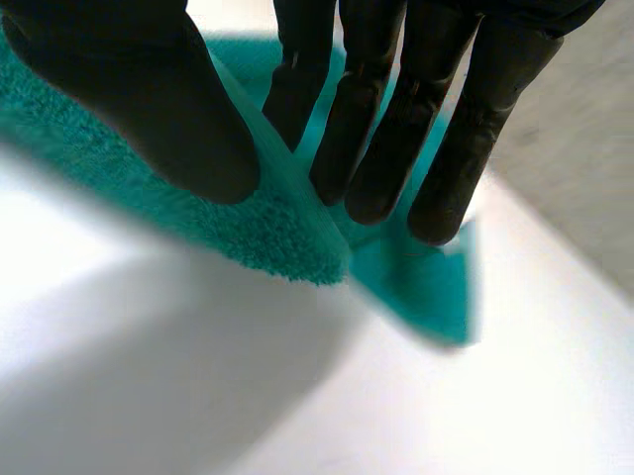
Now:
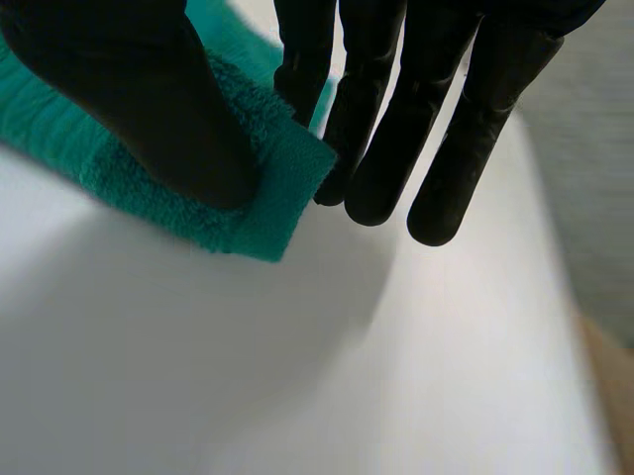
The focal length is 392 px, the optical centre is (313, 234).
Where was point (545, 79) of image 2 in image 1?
out of view
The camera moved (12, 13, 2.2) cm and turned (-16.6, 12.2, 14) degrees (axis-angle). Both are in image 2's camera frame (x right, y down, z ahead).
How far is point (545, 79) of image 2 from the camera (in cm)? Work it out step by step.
Match in image 1: out of view, so can't triangulate
Depth by eye ≈ 56.5 cm
